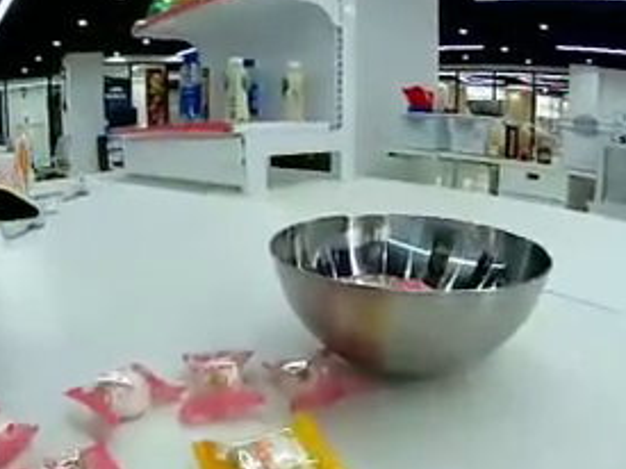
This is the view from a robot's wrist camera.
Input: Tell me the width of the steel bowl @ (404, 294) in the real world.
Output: ~6.1 inches
